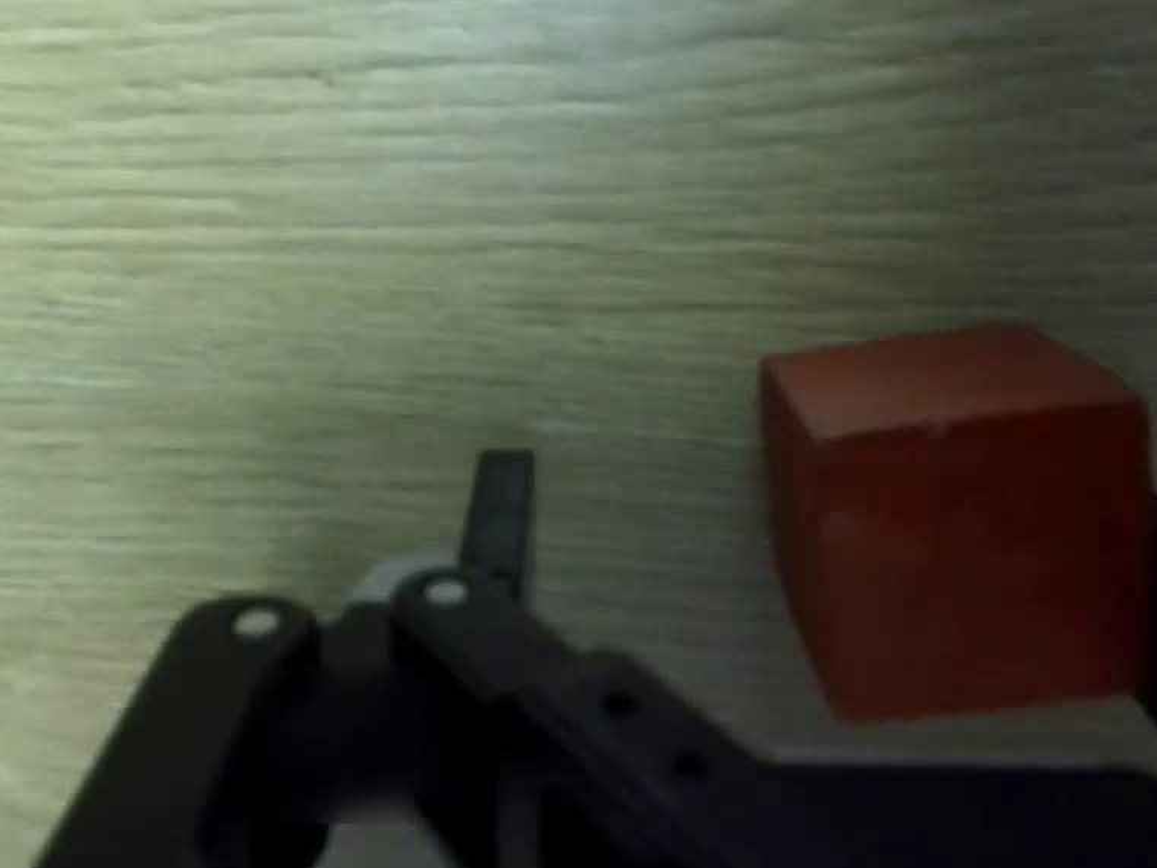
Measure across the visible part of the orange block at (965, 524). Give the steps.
True size ~ 5.4 cm
Edges: (942, 332), (989, 712)
Size in the image = sqrt((989 - 942)**2 + (712 - 332)**2) = 383 px
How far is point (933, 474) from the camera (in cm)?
13.6
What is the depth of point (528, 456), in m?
0.154
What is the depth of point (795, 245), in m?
0.171
